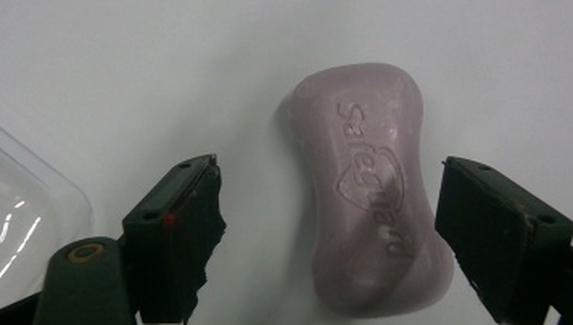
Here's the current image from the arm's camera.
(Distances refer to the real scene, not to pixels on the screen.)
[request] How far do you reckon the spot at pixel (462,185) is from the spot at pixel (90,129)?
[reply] About 155 millimeters.
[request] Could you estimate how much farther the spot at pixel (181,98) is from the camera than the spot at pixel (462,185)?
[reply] About 74 millimeters.
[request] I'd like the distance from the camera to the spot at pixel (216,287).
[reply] About 146 millimeters.
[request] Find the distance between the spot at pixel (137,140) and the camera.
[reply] About 159 millimeters.
